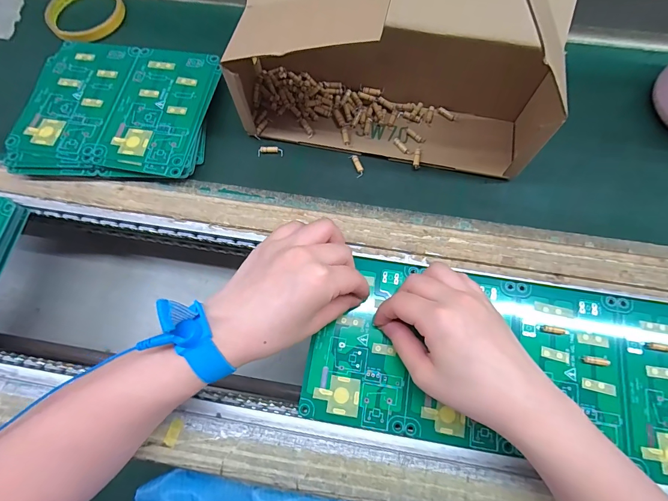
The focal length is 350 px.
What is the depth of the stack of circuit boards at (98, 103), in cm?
34.8
